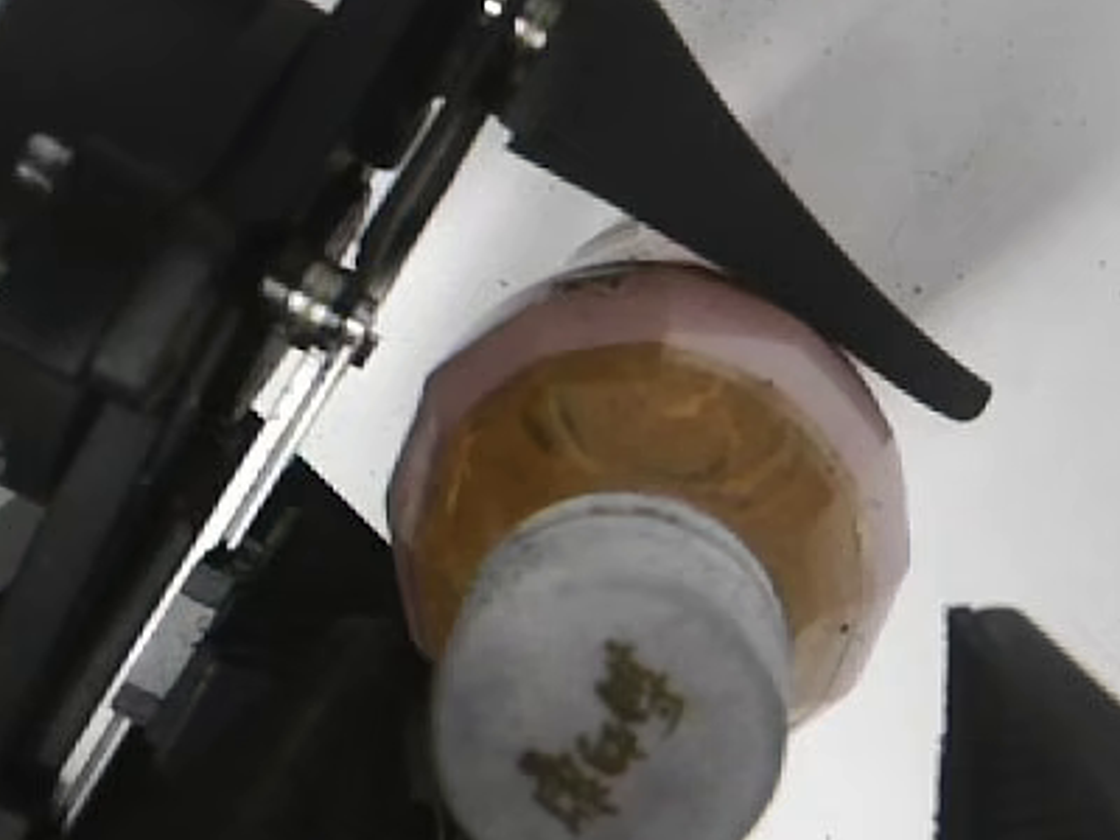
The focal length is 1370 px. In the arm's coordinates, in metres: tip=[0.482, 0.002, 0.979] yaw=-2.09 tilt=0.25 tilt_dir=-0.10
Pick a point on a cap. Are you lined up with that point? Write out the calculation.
Cap: pixel (611, 695)
Going straight down, the gripper lands at: (677, 720)
Offset right in the image ≈ -0.003 m
Offset up in the image ≈ 0.006 m
Image right, in the arm's axes = (cos(yaw), sin(yaw)) = (cos(-2.09), sin(-2.09)) = (-0.496, -0.868)
Image up, in the arm's axes = (-sin(yaw), cos(yaw)) = (0.868, -0.496)
Move = offset right × image right + offset up × image up = -0.003 × (-0.496, -0.868) + 0.006 × (0.868, -0.496) = (0.007, 0.000) m
Goal = tip + move = (0.482, 0.002) + (0.007, 0.000) = (0.489, 0.002) m
Length of the move = √(0.007² + 0.000²) = 0.007 m
Lined up (within 0.02 m)? 0.007 < 0.02, so yes
